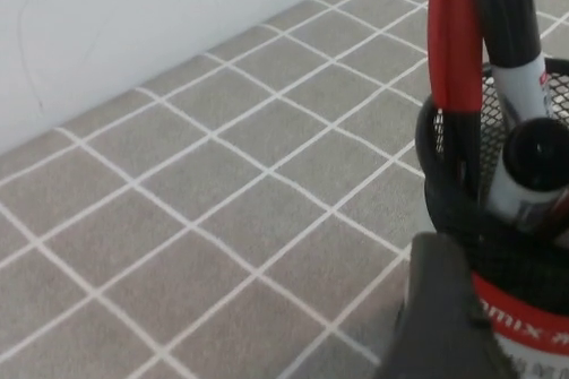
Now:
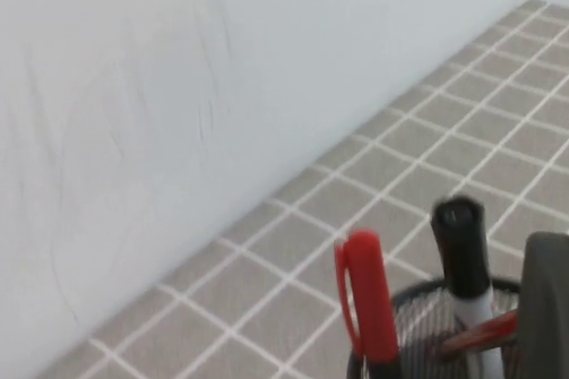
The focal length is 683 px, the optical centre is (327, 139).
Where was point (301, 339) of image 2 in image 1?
[288, 149]
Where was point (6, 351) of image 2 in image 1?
out of view
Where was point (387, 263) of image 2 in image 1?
[384, 90]
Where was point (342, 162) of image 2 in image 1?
out of view
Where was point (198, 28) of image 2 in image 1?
out of view
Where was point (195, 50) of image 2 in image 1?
out of view
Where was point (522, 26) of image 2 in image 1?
out of view
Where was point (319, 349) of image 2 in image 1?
[307, 158]
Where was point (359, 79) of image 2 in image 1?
out of view
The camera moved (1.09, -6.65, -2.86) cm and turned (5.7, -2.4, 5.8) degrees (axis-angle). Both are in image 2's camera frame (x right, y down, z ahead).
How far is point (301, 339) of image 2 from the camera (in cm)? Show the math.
Match in image 1: (288, 149)
Lens distortion: small
With the camera's turn undone = (288, 149) rotated by (-5.7, 2.4, -5.8) degrees = (321, 220)
Parallax in y = 220 - 339 = -119 px
Pixels from centre = 220 - 139 = 81 px
Depth = (focal length * move down - pixels from centre * move ahead) / parallax = (683 * (-6.65) - 81 * (-2.86)) / (-119) = (-4541.95 - (-231.66)) / (-119) = -4310.29 / (-119) = 36.2 cm
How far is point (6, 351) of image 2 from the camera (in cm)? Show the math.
Match in image 1: out of view, so can't triangulate
Depth ≈ 33.8 cm
